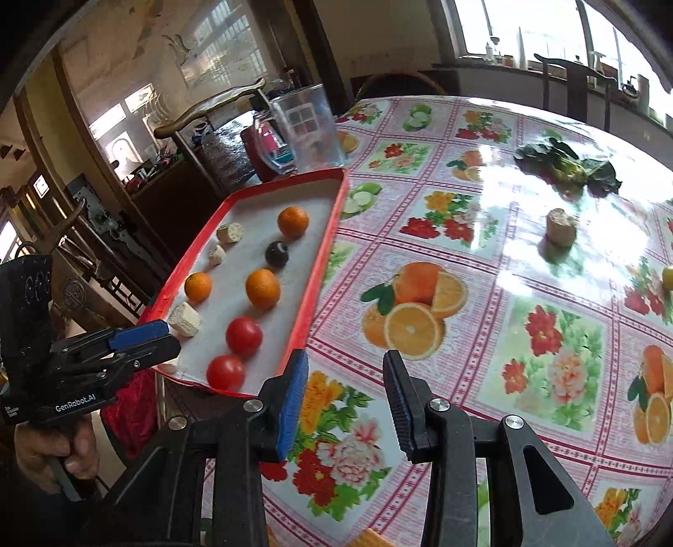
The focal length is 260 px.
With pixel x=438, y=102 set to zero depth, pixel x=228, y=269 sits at -3.2 in.
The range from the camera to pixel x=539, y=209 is 8.7 in.
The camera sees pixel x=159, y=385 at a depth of 8.5 in.
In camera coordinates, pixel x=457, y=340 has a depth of 6.6 in.
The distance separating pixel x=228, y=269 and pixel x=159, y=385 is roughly 6.4 in.
